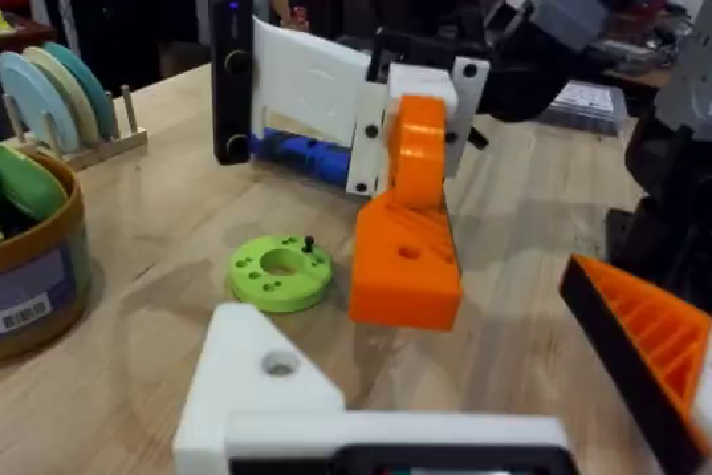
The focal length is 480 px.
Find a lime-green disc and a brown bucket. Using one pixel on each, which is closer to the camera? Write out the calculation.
Lime-green disc: at (280, 276), depth ≈ 40.0 cm
Brown bucket: at (5, 292), depth ≈ 29.9 cm
Compare the depths: 29.9 < 40.0
Closer to the camera: brown bucket
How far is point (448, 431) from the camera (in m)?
0.099
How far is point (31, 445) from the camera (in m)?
0.289
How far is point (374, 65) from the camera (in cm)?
28.1
